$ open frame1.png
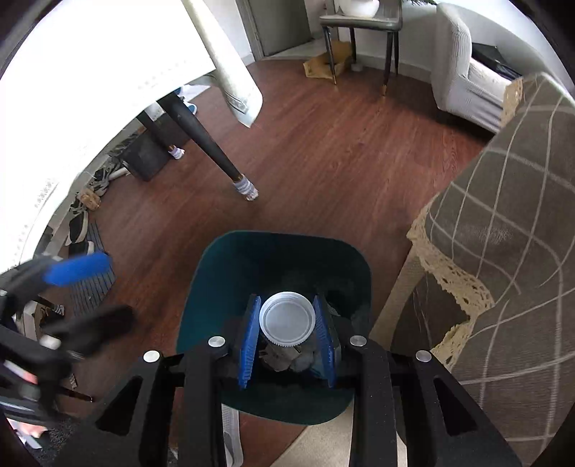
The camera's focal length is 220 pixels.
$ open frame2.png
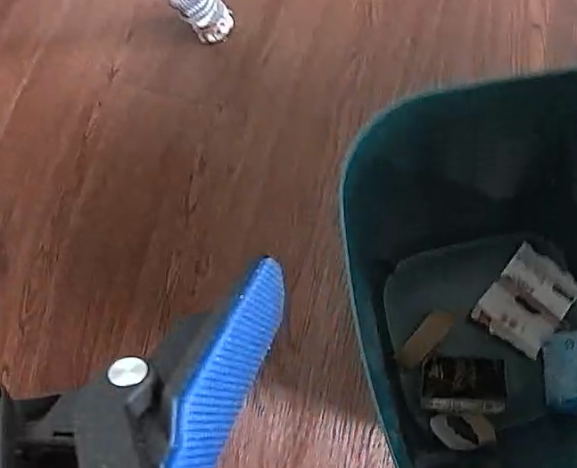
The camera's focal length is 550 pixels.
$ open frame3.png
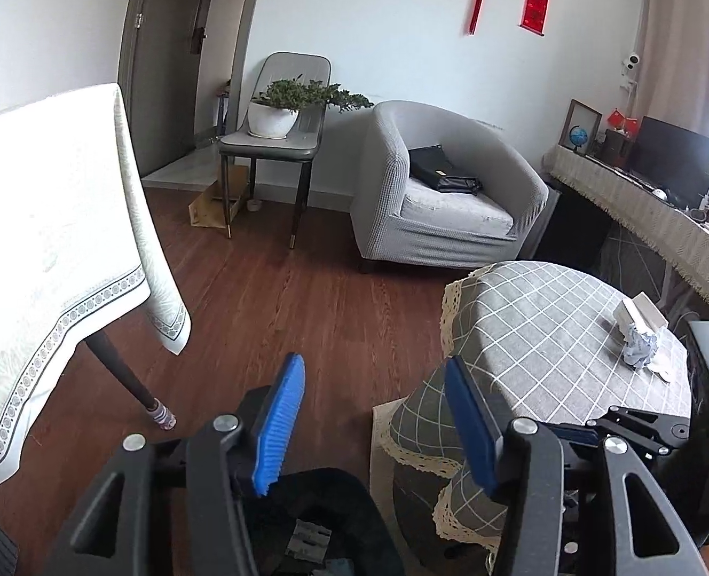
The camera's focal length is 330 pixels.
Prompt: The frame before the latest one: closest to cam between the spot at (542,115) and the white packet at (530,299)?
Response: the spot at (542,115)

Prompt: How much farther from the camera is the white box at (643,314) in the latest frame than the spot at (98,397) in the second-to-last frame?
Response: 10.4 inches

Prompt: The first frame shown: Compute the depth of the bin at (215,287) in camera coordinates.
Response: approx. 12.4 inches

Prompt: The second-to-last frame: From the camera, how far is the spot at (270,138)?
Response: approx. 22.1 inches

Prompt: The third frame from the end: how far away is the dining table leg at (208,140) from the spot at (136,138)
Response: approx. 21.4 inches

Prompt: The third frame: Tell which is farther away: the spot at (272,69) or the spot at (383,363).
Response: the spot at (272,69)

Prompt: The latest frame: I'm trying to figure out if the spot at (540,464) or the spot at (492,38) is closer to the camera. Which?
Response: the spot at (540,464)

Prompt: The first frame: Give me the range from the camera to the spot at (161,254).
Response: approx. 26.1 inches

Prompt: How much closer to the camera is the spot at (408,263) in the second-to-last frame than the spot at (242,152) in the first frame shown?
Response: 12.7 inches

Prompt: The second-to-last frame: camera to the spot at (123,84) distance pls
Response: approx. 23.9 inches

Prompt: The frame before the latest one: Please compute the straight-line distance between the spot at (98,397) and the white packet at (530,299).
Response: approx. 17.9 inches

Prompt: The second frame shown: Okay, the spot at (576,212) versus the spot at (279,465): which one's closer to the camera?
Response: the spot at (576,212)

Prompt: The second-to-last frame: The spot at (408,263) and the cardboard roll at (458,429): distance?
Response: approx. 6.2 inches

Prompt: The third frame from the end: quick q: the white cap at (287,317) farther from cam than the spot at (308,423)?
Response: no

